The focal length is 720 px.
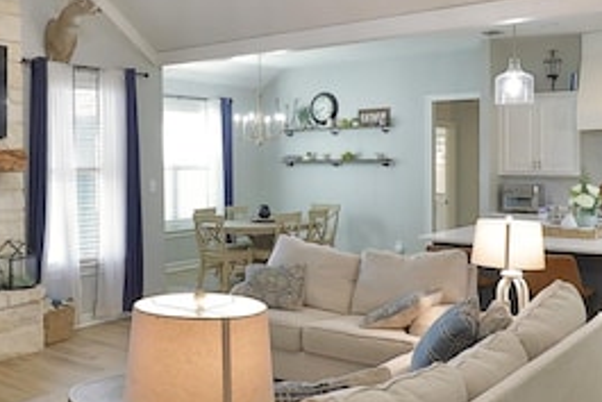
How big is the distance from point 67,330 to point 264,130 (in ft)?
14.2

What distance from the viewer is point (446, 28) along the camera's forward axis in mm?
5984

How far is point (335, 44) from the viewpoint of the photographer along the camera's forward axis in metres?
6.54

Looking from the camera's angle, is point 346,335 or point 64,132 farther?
point 64,132

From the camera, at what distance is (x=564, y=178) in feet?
27.3

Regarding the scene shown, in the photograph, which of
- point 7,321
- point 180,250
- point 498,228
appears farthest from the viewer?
point 180,250

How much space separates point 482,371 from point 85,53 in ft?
17.4

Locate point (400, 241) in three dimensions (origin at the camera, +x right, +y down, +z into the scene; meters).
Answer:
(1.26, 0.51, 9.80)

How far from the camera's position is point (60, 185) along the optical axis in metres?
6.44

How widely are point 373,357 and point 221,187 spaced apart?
612 cm

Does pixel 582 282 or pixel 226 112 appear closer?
pixel 582 282

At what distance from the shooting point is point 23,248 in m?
6.00

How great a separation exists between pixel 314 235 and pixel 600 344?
5493mm

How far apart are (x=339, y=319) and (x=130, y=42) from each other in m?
3.85

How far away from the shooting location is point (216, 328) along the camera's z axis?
1.63m

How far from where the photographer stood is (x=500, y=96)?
589 centimetres

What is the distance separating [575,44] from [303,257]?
445cm

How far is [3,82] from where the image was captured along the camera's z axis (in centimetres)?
573

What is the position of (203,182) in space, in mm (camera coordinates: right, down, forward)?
(-1403, -270, 10117)

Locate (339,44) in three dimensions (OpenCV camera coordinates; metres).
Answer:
(0.33, -1.42, 6.52)

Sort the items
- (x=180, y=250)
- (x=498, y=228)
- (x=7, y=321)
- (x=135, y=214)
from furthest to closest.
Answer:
(x=180, y=250), (x=135, y=214), (x=7, y=321), (x=498, y=228)

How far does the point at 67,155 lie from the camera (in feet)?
21.2

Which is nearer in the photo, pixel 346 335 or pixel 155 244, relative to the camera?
pixel 346 335
